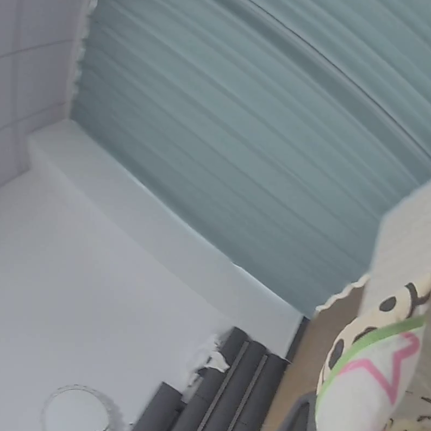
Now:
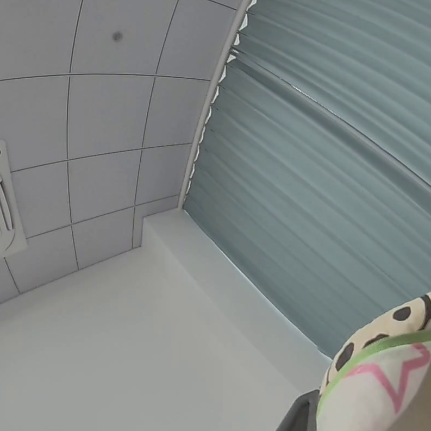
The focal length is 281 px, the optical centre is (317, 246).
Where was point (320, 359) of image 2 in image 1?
[233, 270]
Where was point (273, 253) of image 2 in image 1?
[171, 158]
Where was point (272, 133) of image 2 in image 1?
[163, 17]
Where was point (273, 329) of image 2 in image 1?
[178, 242]
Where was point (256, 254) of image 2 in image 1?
[154, 160]
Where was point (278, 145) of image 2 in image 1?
[170, 30]
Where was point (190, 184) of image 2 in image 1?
[76, 88]
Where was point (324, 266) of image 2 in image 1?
[226, 167]
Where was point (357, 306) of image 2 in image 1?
[266, 210]
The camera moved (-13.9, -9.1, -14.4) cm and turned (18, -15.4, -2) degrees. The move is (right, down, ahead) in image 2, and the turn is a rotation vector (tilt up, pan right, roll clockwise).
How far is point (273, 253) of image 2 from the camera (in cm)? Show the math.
In image 1: (171, 158)
Lens distortion: too large to triangulate
Depth ≈ 239.0 cm
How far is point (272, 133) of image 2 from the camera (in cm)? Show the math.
In image 1: (163, 17)
Lens distortion: too large to triangulate
Depth ≈ 201.1 cm
